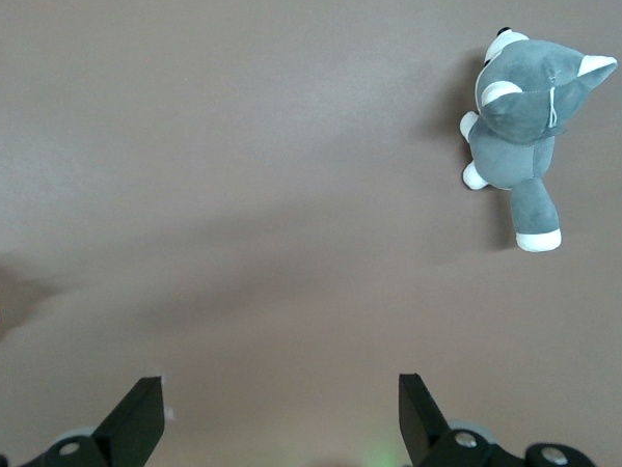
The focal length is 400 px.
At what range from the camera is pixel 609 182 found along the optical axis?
60.2 centimetres

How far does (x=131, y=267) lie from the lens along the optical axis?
624 mm

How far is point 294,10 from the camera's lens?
551 millimetres

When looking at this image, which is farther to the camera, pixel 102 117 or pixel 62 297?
pixel 62 297

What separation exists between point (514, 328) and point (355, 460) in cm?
35.6

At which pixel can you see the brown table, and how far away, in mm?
(233, 172), 596 mm

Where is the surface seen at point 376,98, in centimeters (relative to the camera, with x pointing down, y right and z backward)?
(-19.4, 9.4, -57.6)

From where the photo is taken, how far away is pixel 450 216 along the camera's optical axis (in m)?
0.61

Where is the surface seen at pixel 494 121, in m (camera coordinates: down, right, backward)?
(-0.129, 0.212, -0.464)

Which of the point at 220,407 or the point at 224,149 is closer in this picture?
the point at 224,149

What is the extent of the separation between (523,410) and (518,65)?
1.851ft

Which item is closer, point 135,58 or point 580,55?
point 580,55

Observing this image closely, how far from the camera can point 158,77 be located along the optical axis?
0.57 m

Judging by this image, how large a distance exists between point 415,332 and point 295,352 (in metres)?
0.20

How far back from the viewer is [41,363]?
0.66 meters

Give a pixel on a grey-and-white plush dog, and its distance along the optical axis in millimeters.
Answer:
(522, 131), 462 millimeters

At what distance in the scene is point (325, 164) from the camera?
0.59 meters

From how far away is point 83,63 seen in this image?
1.842ft

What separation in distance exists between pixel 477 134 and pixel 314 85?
0.23m
